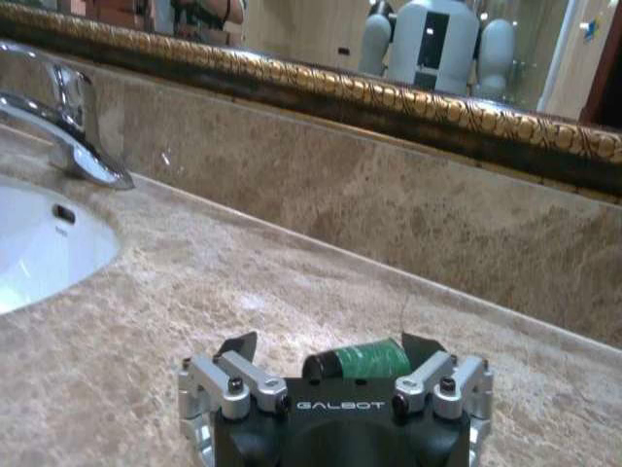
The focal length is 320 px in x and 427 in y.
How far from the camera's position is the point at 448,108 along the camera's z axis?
37.3 centimetres

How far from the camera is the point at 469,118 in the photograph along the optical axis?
0.369 m

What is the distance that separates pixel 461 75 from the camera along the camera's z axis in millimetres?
1038

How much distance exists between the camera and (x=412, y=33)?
3.508 ft

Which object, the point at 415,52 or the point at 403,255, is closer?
the point at 403,255

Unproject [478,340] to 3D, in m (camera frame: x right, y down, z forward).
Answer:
(0.171, 0.078, 0.323)

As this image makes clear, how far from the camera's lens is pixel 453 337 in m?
0.319

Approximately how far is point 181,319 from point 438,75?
103.6 cm

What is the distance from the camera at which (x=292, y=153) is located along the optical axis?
17.89 inches

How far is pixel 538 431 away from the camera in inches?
9.09

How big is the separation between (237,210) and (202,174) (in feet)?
0.243

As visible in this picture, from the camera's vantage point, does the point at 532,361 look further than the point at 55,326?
Yes

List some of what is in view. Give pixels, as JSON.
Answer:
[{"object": "short dark green stick", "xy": [357, 361]}]

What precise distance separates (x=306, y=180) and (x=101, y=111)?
1.282ft

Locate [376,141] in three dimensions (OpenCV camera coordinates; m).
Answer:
(0.084, -0.096, 0.416)

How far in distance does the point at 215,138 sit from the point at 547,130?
17.11 inches

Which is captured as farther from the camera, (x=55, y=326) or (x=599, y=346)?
(x=599, y=346)

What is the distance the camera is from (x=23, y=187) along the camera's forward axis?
47.0cm
